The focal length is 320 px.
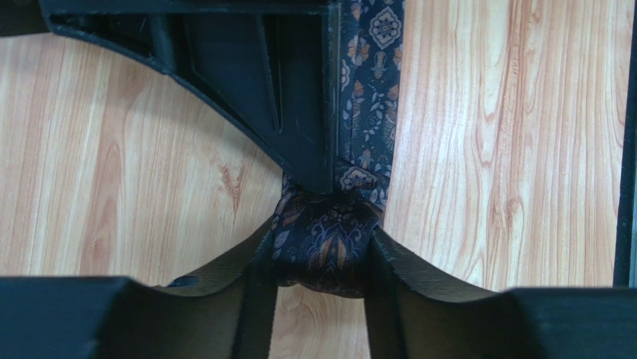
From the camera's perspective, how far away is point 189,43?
119 millimetres

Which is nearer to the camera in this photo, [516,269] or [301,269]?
[301,269]

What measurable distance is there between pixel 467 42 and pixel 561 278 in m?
0.134

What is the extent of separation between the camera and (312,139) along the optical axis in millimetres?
135

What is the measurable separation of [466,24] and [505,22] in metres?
0.022

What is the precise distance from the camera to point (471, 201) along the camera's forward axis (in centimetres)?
16.7

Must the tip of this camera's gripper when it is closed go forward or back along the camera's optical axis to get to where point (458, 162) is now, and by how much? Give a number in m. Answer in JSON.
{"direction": "forward", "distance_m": 0.019}

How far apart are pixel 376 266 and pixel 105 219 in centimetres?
13.9

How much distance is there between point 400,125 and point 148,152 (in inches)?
5.11

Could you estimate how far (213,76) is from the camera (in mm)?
125

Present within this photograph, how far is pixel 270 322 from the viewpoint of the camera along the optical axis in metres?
0.108

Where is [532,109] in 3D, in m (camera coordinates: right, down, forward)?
(0.112, -0.039, 0.171)

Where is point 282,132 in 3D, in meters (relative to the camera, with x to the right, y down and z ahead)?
(-0.017, -0.021, 0.134)

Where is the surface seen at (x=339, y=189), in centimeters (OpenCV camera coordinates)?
(0.8, 0.3, 14.6)

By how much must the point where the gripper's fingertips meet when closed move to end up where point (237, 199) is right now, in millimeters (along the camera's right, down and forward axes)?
(-43, -11, 14)

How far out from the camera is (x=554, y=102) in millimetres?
171

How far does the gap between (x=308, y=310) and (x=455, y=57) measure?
0.152 metres

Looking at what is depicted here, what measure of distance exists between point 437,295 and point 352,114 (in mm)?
103

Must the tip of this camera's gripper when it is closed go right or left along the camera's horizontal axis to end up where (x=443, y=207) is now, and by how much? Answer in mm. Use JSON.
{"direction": "right", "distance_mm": 63}

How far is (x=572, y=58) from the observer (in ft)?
0.567

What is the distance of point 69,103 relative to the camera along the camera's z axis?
16.3 centimetres

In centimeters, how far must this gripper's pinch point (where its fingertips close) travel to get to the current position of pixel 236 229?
4.5

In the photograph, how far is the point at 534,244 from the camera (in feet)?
0.549

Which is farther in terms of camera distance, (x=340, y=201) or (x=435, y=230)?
(x=435, y=230)

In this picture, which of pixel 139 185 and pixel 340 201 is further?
pixel 139 185
